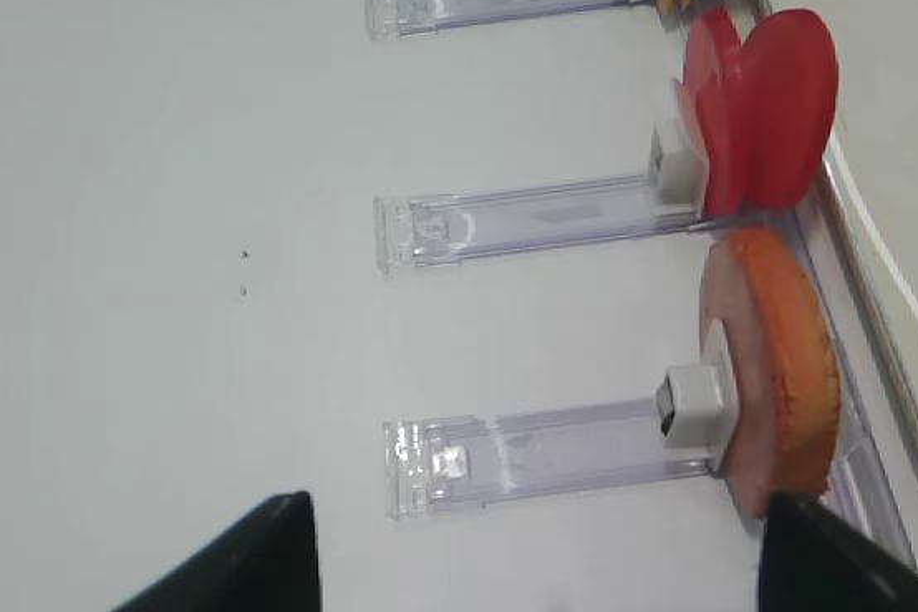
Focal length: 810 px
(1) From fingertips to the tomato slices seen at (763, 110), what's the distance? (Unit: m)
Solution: ~0.244 m
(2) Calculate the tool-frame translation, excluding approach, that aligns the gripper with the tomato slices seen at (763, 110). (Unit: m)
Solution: 0.091 m right and 0.036 m up
